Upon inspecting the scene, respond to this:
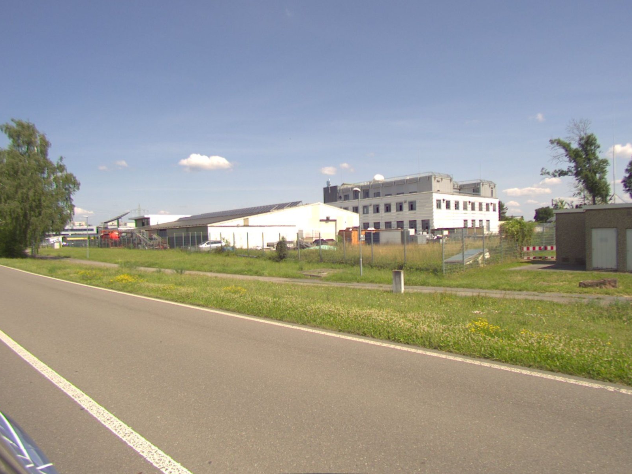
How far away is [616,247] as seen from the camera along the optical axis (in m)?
19.2

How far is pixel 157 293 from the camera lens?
1177cm

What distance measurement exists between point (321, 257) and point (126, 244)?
46896 millimetres

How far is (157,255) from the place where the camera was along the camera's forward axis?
48.0 m

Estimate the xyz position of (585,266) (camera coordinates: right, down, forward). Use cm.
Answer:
(1552, 166, 2234)

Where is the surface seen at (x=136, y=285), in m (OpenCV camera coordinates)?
(-5.89, 1.55, 13.11)

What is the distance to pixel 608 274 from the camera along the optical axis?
1791 centimetres

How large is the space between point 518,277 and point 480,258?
4068mm

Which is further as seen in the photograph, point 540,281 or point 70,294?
point 540,281

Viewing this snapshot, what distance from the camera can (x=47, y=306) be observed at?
10.00 m

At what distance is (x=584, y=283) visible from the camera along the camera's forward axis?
1610 centimetres

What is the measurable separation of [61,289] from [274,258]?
1883cm

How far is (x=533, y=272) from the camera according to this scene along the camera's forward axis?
20516mm

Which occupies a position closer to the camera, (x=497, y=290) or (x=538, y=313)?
(x=538, y=313)

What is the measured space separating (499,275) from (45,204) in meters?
48.2

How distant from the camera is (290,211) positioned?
205 ft

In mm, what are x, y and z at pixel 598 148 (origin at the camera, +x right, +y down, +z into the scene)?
(43772, -13384, 60043)

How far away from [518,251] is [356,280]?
1338cm

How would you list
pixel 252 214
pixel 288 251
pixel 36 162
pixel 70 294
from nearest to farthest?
pixel 70 294
pixel 288 251
pixel 36 162
pixel 252 214

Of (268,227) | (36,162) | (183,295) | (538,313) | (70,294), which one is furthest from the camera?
(268,227)

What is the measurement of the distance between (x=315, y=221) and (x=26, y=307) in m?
56.4

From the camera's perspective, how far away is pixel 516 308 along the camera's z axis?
30.9ft

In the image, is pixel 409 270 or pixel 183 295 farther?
pixel 409 270
